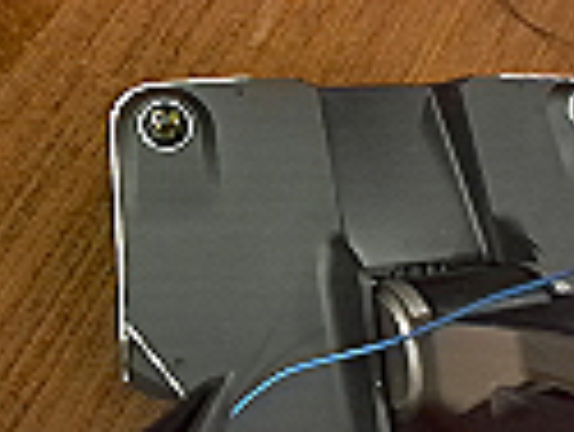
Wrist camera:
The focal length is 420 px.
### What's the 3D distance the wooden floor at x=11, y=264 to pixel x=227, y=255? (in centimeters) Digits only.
43.7

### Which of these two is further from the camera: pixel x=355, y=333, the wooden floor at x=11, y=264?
wooden floor at x=11, y=264

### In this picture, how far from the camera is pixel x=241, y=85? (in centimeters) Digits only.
46.0

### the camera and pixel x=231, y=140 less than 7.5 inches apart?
No.

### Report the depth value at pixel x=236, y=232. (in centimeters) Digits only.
42.5

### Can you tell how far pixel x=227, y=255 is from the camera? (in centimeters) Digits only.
41.8

